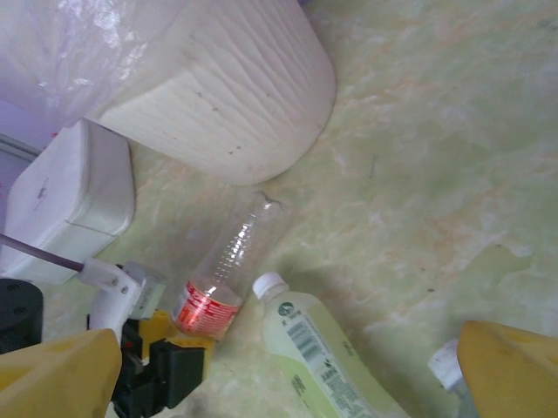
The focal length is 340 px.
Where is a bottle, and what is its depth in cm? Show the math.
Position in the image: (323, 366)
Endpoints: (290, 379), (345, 337)
Apparent span = sqrt((345 - 290)^2 + (379 - 337)^2) = 69 px
Real span ≈ 5.4 cm
Depth = focal length * real span / apparent span = 340 * 5.4 / 69 = 26.6 cm
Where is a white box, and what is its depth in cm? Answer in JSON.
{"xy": [72, 200], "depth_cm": 50.3}
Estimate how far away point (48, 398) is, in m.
0.068
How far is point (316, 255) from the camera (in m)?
0.352
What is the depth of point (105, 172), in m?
0.556
